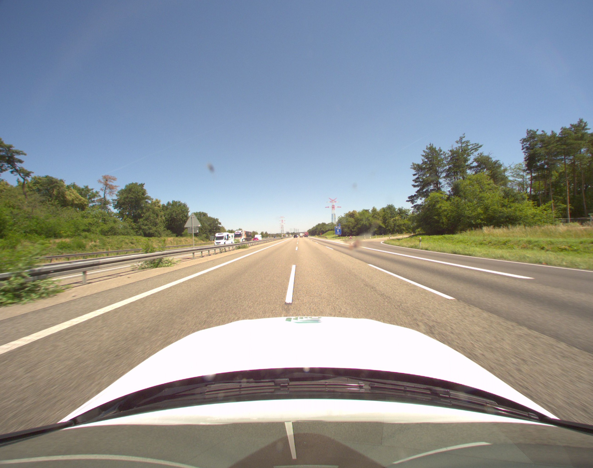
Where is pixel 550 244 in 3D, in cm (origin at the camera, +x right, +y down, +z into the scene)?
(1788, 84, 1588)

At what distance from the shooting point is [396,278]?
7.52 metres

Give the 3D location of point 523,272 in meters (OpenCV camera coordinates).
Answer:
(8.20, 1.44, 8.15)

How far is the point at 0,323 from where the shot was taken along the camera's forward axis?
3.97m

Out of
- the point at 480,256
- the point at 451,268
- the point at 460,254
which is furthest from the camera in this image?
the point at 460,254

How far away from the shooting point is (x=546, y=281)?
258 inches

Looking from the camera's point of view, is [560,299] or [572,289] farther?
[572,289]

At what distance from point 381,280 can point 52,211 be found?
219 ft

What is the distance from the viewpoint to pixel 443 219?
125ft

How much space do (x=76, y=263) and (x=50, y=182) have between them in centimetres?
7672

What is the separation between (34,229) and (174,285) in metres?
46.6

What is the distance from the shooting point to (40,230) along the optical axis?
33.7 metres

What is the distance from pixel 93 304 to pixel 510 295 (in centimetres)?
964

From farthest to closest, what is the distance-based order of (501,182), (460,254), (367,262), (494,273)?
(501,182)
(460,254)
(367,262)
(494,273)

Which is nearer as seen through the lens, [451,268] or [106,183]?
[451,268]

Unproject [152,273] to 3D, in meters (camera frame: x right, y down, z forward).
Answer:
(-6.25, 1.69, 9.37)

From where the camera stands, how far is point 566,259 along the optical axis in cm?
1045

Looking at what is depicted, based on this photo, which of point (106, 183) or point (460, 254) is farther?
point (106, 183)

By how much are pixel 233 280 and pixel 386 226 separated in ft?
261

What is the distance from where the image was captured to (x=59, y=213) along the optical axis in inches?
1833

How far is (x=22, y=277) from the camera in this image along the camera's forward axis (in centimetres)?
526

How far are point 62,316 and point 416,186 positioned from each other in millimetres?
51207

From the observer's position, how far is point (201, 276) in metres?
8.30
